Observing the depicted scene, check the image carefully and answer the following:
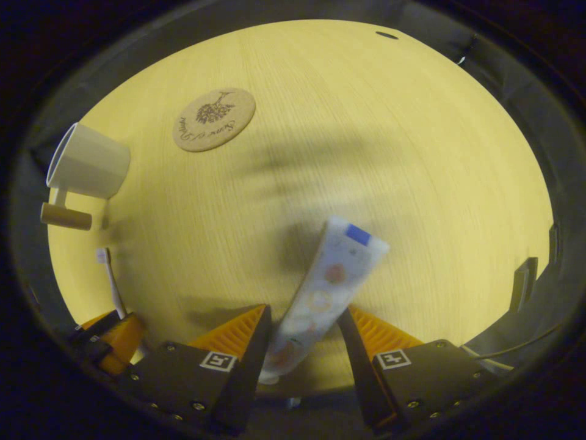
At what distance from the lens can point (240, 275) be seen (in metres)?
0.147

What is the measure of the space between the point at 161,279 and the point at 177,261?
32 millimetres

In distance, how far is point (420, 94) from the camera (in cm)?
15.7

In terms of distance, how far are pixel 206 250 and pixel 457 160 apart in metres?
0.266

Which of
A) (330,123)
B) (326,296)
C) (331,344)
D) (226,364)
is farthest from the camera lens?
(330,123)

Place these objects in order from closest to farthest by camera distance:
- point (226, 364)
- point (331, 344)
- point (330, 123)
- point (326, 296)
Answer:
point (226, 364)
point (326, 296)
point (331, 344)
point (330, 123)

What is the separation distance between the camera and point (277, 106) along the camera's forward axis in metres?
0.164

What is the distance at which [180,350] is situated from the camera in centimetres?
6.1

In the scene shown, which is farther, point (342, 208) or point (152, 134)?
point (152, 134)

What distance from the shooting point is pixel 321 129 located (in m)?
0.158

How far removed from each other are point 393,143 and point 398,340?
0.576 feet

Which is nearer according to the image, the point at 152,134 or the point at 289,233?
the point at 289,233

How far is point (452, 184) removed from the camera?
14.3cm

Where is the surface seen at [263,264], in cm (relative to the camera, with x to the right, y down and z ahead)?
(-2.3, 3.9, 14.7)

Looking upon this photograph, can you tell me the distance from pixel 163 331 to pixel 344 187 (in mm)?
247

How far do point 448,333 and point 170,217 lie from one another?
1.028 ft

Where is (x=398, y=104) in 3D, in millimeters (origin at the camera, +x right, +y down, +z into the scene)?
(113, -145, 156)

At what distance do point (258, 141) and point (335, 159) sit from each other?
0.229 ft

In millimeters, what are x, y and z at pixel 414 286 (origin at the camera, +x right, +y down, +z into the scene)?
(104, 64, 136)

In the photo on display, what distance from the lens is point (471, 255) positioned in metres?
0.133

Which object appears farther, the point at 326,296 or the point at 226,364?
the point at 326,296

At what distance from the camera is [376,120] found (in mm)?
156

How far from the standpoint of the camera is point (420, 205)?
14.4 centimetres
